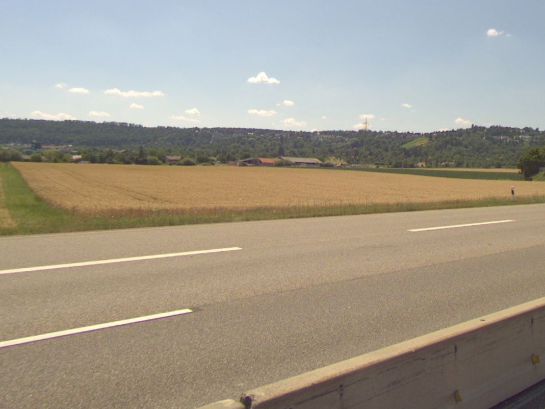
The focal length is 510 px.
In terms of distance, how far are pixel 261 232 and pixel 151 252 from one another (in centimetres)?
392

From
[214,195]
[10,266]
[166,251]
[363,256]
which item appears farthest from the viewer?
[214,195]

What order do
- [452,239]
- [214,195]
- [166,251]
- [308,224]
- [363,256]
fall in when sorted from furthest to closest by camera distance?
[214,195] → [308,224] → [452,239] → [166,251] → [363,256]

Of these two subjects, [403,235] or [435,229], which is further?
[435,229]

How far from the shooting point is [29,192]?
152 feet

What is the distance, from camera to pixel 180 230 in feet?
45.8

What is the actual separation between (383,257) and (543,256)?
3059 millimetres

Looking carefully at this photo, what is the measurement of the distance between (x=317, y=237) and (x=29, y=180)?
5670cm

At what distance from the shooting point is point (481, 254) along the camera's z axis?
971 cm

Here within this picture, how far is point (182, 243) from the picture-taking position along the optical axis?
1129cm

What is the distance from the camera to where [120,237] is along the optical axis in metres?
12.3

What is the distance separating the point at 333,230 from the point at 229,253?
461 cm

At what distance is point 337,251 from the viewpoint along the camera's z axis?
33.4 ft

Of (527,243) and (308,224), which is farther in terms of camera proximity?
(308,224)

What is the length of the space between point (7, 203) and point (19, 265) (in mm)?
28099

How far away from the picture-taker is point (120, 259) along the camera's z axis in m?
9.23

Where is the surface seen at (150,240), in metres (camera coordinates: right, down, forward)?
(-2.78, 0.78, 11.82)

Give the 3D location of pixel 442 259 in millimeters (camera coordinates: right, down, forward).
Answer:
(3116, 960, 9148)

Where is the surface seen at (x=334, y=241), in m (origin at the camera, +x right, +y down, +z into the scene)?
(1.43, 0.82, 11.54)

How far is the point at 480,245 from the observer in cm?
1094

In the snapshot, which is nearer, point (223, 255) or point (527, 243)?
point (223, 255)

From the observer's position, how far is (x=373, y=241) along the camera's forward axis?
38.5ft

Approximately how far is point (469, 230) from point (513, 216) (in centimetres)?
551
